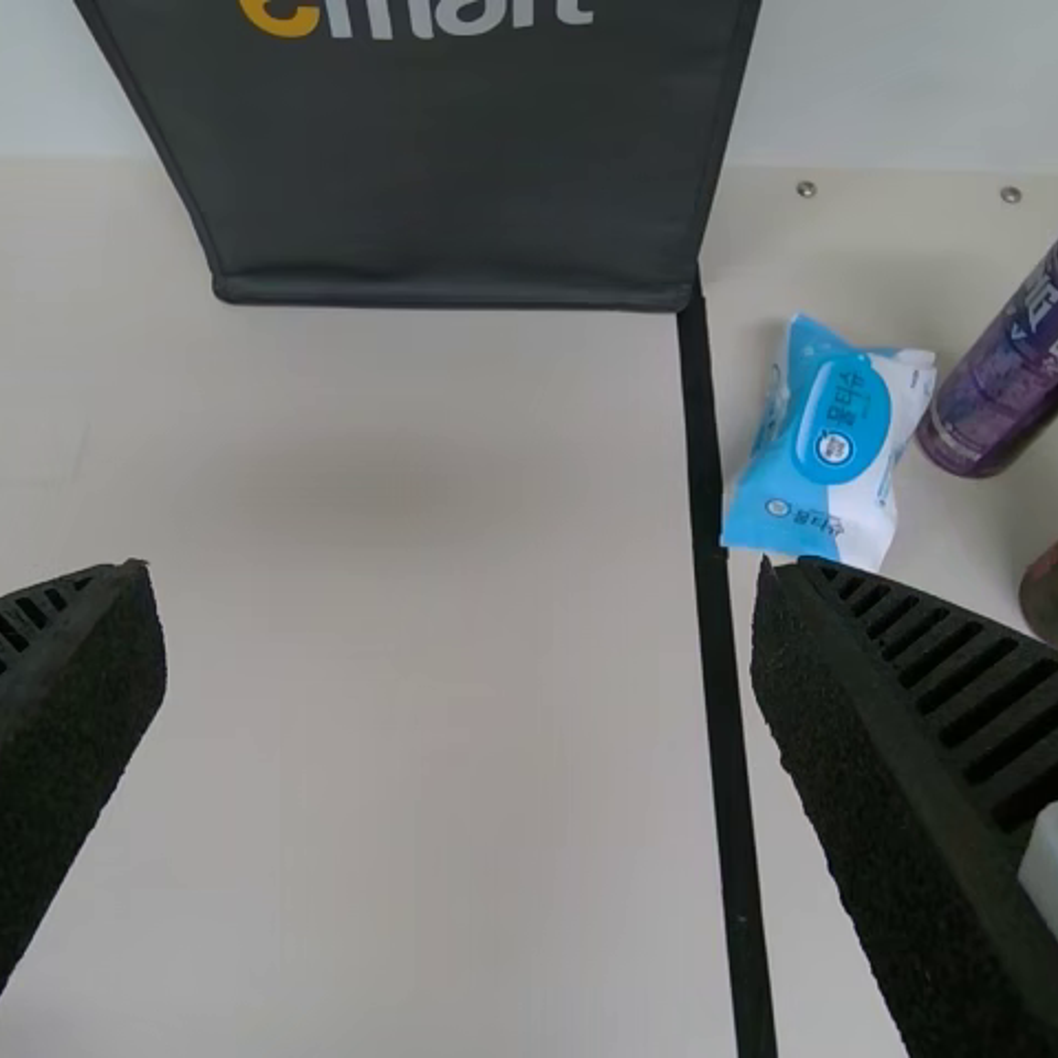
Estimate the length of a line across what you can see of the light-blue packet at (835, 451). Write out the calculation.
Real size ≈ 7.1 cm
Opposite edges: (761, 430), (892, 468)
Apparent size = √((892 - 761)² + (468 - 430)²) = 136 px
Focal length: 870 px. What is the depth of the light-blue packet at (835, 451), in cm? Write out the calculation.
Distance = focal length × real size / apparent size = 870 × 7.1 / 136 = 45.4 cm
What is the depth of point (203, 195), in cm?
47.8
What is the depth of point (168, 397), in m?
0.516
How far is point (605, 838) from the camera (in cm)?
41.4
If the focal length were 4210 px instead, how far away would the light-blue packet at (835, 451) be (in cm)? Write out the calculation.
Distance = focal length × real size / apparent size = 4210 × 7.1 / 136 = 219.8 cm
